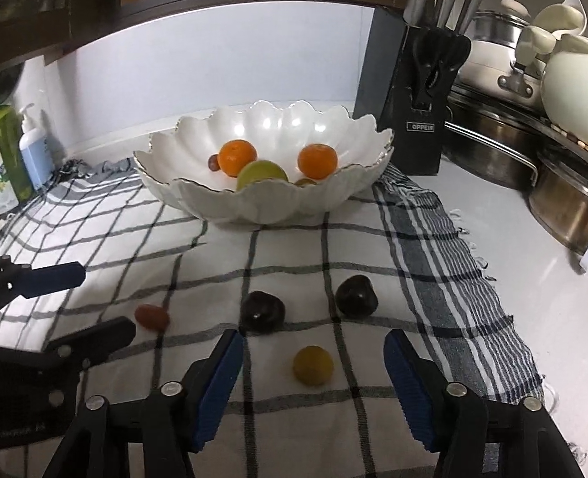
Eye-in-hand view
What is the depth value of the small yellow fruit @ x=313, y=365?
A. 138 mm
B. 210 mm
A
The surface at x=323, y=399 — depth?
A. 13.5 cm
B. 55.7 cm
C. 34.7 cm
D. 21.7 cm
A
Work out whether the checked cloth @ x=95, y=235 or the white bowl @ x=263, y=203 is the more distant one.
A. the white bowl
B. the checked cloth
B
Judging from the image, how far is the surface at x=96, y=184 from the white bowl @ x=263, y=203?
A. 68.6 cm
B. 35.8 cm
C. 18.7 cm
B
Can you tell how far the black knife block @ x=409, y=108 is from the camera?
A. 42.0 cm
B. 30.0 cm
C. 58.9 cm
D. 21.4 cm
B
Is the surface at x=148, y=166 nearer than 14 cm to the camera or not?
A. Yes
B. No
B
